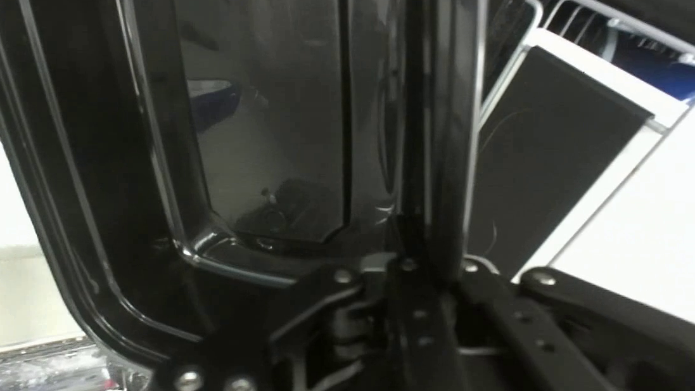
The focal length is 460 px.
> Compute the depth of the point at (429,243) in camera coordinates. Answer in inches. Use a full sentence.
Looking through the camera, the point at (429,243) is about 5.0 inches away.
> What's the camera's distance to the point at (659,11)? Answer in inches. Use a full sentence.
The estimated depth of the point at (659,11) from the camera is 9.6 inches.
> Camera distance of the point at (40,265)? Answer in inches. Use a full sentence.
In this image, the depth of the point at (40,265) is roughly 16.8 inches.
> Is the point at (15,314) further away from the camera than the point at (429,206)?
Yes
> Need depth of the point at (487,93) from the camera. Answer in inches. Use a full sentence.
The estimated depth of the point at (487,93) from the camera is 12.2 inches.
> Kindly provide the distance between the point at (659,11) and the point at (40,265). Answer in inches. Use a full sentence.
The real-world distance between the point at (659,11) and the point at (40,265) is approximately 20.0 inches.
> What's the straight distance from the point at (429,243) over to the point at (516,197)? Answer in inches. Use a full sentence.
In the real scene, the point at (429,243) and the point at (516,197) are separated by 7.7 inches, point to point.
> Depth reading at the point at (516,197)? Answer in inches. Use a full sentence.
Looking through the camera, the point at (516,197) is about 11.9 inches away.
